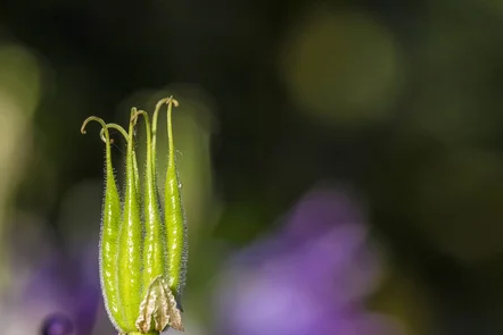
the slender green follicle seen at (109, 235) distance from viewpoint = 24 cm
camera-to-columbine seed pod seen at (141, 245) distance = 24 cm
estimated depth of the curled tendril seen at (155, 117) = 24 cm
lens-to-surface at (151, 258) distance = 24 cm
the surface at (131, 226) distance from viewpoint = 24 cm
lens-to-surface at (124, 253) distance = 24 cm
